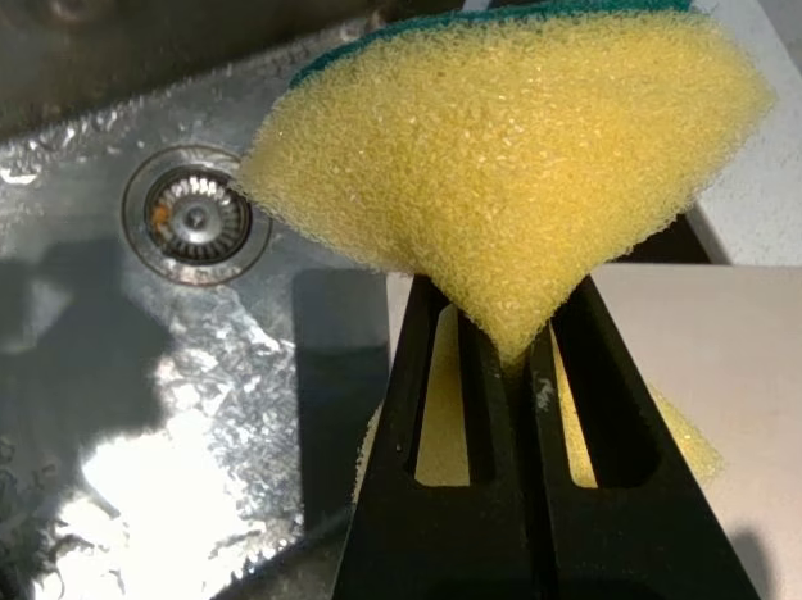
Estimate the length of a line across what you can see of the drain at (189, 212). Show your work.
Real size ≈ 10.8 cm
Opposite edges: (159, 155), (224, 280)
Apparent size = √((224 − 159)² + (280 − 155)²) = 141 px
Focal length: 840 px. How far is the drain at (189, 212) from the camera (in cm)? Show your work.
Depth = focal length × real size / apparent size = 840 × 10.8 / 141 = 64.3 cm
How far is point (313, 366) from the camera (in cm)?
64.5
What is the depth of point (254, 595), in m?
0.586
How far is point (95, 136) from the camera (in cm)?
62.3
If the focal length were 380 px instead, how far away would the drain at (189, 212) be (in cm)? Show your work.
Depth = focal length × real size / apparent size = 380 × 10.8 / 141 = 29.1 cm
